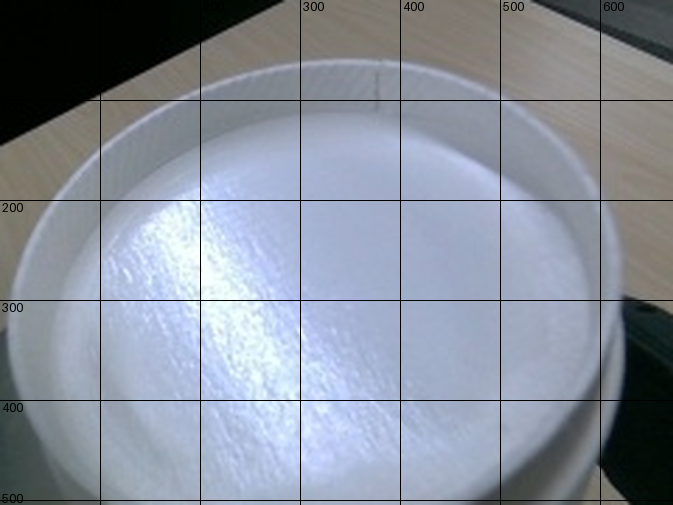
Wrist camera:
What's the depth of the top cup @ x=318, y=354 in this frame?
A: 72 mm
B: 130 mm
A
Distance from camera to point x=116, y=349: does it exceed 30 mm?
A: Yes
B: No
A
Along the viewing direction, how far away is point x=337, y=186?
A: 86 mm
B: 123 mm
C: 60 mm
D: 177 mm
A
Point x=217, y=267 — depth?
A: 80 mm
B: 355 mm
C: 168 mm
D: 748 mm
A
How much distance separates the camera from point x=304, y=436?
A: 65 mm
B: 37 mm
A
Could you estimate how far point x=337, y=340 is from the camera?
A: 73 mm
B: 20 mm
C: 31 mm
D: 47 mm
A
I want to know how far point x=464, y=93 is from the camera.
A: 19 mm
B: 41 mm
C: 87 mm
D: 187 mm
C
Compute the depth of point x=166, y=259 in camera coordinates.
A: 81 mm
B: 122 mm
A
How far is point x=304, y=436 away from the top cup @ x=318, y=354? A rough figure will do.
10 mm
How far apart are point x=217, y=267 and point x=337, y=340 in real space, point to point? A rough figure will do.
19 mm
